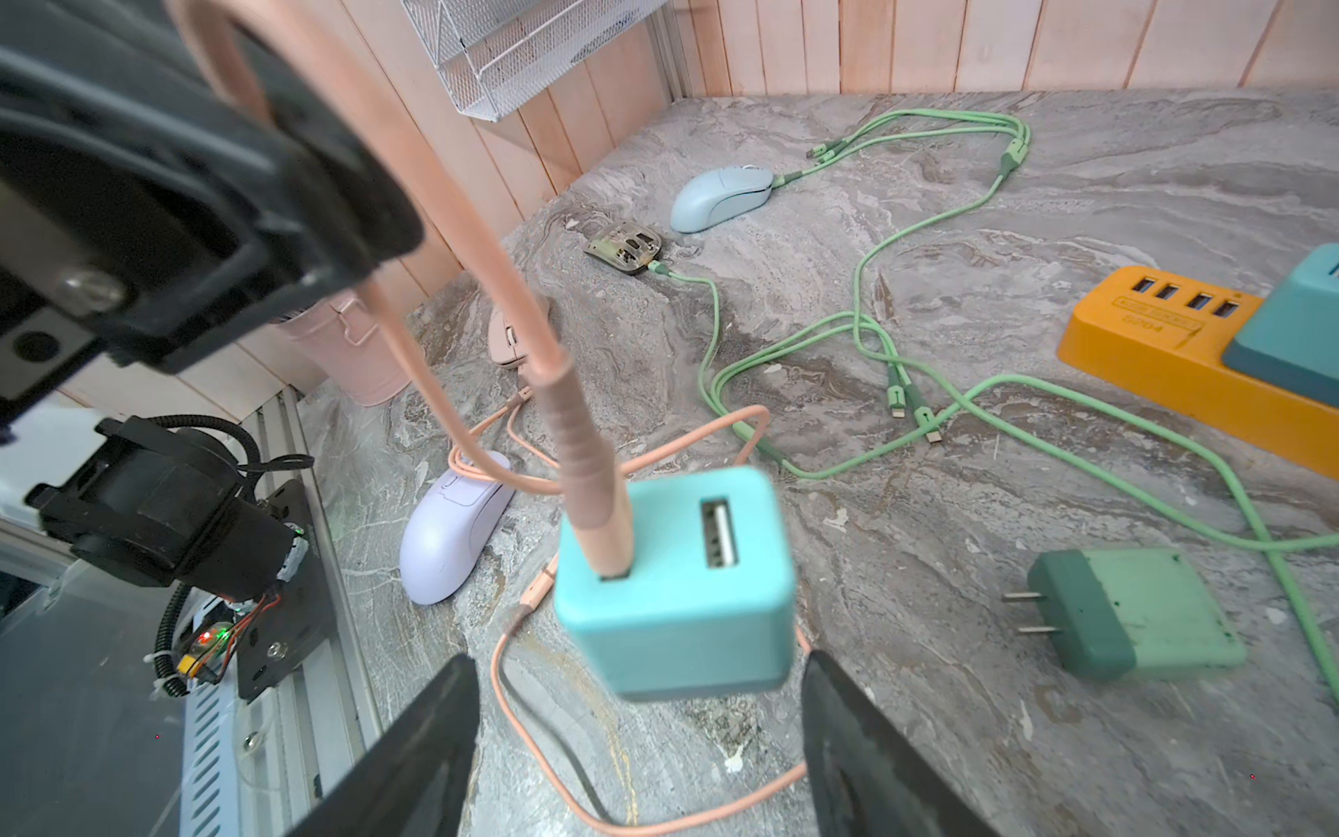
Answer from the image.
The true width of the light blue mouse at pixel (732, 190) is 48mm.
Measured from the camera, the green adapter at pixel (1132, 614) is 174mm away.
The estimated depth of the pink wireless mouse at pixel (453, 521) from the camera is 321mm.
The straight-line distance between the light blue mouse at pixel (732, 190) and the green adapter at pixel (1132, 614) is 413mm.
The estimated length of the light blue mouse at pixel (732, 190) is 107mm.
